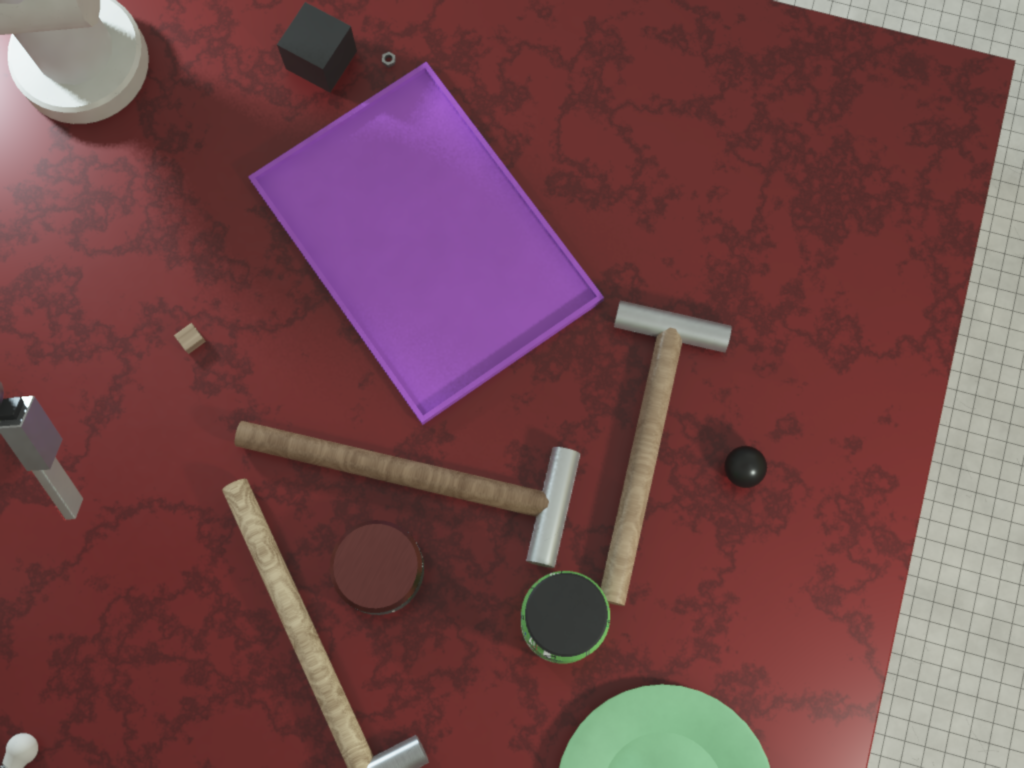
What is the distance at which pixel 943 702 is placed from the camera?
73.38 inches

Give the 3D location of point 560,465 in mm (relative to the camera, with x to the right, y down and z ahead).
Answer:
(45, 76, 1259)

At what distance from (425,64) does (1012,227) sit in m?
1.07

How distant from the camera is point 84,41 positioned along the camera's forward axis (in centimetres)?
128.4

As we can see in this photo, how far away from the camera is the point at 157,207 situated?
134.6 cm

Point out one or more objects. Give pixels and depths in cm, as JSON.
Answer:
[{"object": "hammer", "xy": [437, 480], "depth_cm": 125.7}, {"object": "tray", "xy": [425, 241], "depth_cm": 133.4}]

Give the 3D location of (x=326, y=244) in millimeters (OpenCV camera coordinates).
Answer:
(-184, -138, 1334)

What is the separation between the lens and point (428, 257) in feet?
4.37

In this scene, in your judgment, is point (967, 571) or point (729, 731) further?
point (967, 571)

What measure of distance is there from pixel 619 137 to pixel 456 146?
165 mm

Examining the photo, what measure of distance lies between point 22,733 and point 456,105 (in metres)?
0.73

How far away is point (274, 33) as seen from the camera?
1.39 m

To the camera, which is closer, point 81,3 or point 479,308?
point 81,3

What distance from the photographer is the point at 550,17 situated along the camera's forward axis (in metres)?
1.39

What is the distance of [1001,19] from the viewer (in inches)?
82.61

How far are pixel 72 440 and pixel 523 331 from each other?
447 mm

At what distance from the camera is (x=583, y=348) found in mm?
1312

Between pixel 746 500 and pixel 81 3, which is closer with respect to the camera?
pixel 81 3
